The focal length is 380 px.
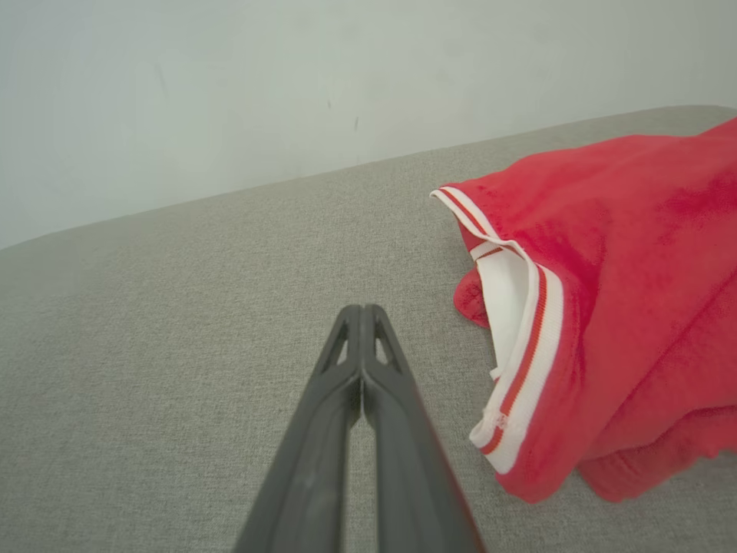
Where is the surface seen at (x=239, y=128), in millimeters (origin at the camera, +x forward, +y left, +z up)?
(585, 201, 231)

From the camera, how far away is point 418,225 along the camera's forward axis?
0.960ft

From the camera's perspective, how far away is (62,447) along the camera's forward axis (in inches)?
8.67

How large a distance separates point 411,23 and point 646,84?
0.344m

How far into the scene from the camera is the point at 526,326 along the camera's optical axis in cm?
14.0

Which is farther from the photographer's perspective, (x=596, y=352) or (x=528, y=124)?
(x=528, y=124)

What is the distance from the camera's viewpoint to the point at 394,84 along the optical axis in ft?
1.757

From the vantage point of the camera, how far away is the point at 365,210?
33.0 cm

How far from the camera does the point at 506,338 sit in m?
0.166

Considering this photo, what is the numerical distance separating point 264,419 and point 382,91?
490 millimetres

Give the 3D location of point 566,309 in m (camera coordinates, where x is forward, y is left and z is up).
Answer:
(0.140, -0.074, -0.013)

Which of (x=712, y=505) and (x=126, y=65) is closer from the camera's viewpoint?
(x=712, y=505)

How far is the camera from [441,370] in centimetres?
19.7

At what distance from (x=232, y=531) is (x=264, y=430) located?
0.150 ft

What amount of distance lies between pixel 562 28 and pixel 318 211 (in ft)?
1.380

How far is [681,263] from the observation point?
12.6cm

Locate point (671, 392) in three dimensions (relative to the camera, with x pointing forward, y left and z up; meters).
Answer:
(0.114, -0.095, -0.037)

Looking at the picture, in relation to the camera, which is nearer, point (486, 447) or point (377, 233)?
point (486, 447)

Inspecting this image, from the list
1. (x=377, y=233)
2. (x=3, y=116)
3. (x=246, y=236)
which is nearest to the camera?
(x=377, y=233)

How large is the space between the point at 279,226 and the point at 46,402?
8.28 inches

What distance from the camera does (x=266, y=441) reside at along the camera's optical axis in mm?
194

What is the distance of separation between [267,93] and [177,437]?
0.499m

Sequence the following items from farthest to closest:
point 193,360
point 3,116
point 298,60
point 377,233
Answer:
point 3,116, point 298,60, point 377,233, point 193,360
